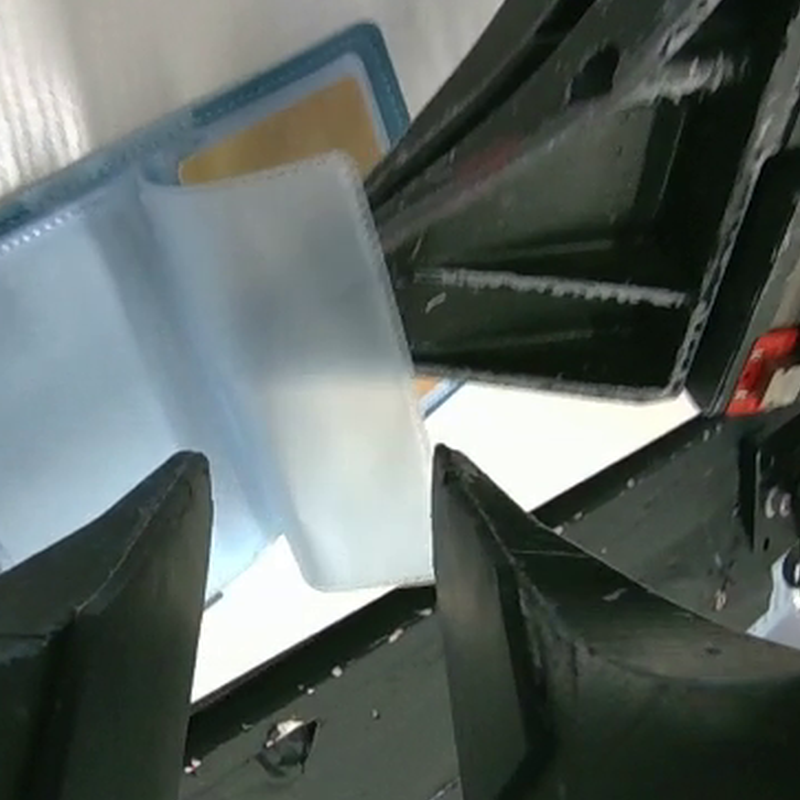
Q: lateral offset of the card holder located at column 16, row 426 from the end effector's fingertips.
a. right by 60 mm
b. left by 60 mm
b
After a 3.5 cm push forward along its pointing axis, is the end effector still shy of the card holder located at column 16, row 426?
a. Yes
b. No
b
